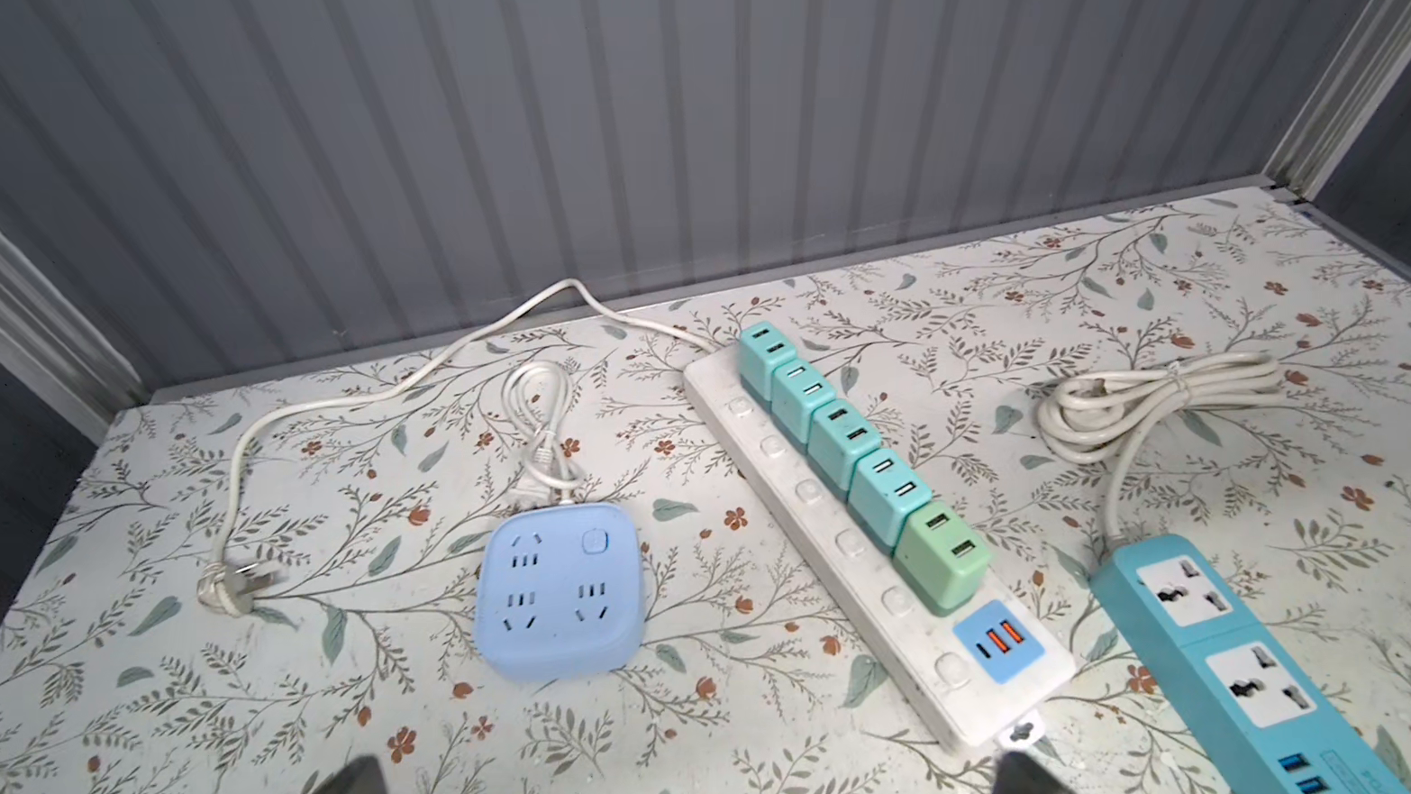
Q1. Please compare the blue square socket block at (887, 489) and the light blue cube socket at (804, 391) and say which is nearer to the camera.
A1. The blue square socket block.

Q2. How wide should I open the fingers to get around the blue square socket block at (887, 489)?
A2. About 38 mm.

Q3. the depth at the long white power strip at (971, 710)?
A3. About 303 mm.

